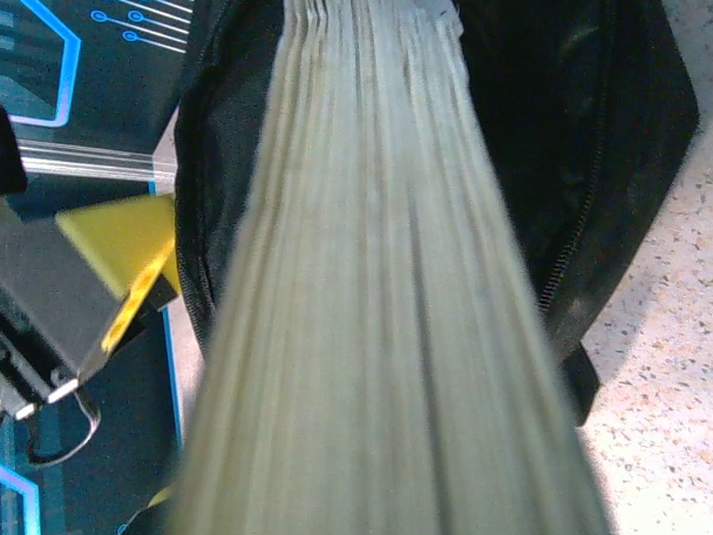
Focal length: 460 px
the surface at [65, 242] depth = 15.3 centimetres
Distance (the surface at [32, 478], the surface at [63, 528]) = 9.1 centimetres
the surface at [123, 153] → the surface at [65, 242] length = 81.1 centimetres
the surface at [123, 153] distance to camera = 85.9 centimetres
farther item, the surface at [32, 478] vs the surface at [649, 339] = the surface at [32, 478]
